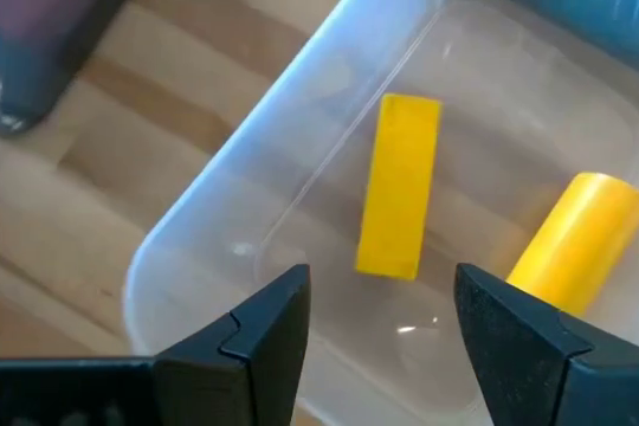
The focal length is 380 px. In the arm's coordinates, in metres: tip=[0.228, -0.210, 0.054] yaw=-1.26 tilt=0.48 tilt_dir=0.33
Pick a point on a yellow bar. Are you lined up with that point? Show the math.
Yellow bar: pixel (410, 113)
Going straight down, the gripper lands at: (378, 273)
Error right in the picture ≈ 0.013 m
Error up in the picture ≈ 0.067 m
Picture right, in the arm's axes = (cos(yaw), sin(yaw)) = (cos(-1.26), sin(-1.26)) = (0.306, -0.952)
Picture up, in the arm's axes = (-sin(yaw), cos(yaw)) = (0.952, 0.306)
Move = error right × picture right + error up × picture up = 0.013 × (0.306, -0.952) + 0.067 × (0.952, 0.306) = (0.068, 0.008) m
New position = tip + move = (0.228, -0.210) + (0.068, 0.008) = (0.296, -0.202) m
Length of the move = √(0.068² + 0.008²) = 0.068 m
Lined up (within 0.02 m)? 0.068 ≥ 0.02, so no
